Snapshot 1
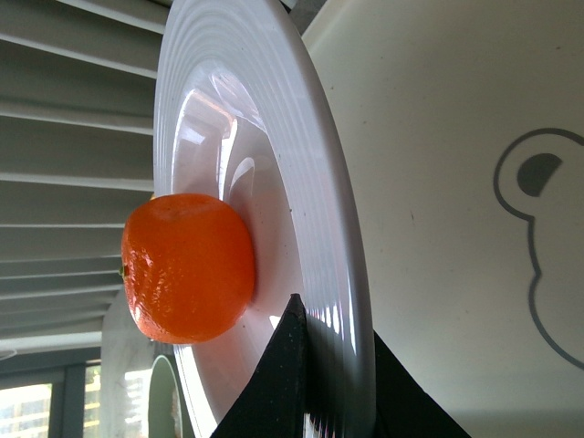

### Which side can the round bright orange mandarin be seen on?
left

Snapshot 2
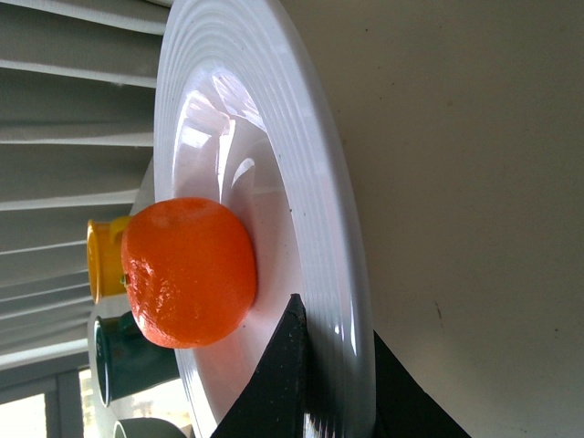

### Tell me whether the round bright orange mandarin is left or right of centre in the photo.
left

